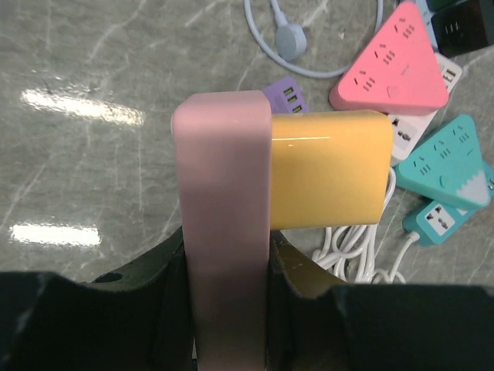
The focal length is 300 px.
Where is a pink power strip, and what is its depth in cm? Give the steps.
Position in the image: (395, 77)
Edge pixels: (365, 48), (439, 107)
Size in pixels = sqrt((439 - 365)^2 + (107 - 48)^2) = 95 px
Actual size ≈ 11.1 cm
Depth = focal length * actual size / size in pixels = 300 * 11.1 / 95 = 35.1 cm
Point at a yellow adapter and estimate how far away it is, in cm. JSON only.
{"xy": [332, 156], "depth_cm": 9.6}
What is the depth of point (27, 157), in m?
0.274
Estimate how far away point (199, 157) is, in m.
0.076
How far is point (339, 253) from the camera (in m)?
0.378
